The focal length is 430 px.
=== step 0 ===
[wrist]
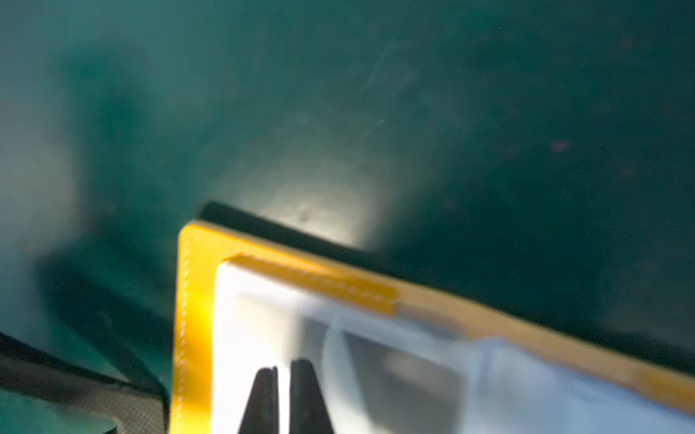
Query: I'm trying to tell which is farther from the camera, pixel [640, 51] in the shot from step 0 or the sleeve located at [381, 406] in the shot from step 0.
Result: the sleeve located at [381, 406] in the shot from step 0
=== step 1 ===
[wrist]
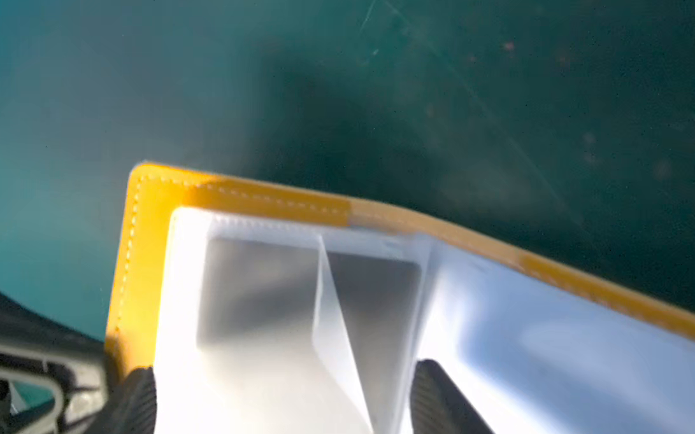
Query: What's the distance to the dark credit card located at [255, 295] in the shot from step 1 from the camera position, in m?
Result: approx. 0.106 m
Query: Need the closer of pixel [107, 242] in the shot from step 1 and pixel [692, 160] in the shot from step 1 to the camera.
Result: pixel [692, 160] in the shot from step 1
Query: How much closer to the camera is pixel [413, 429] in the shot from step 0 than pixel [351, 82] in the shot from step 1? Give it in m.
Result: 0.021 m
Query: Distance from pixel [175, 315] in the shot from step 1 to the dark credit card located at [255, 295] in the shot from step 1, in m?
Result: approx. 0.020 m
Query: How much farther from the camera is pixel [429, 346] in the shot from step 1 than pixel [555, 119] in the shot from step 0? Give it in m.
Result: 0.034 m
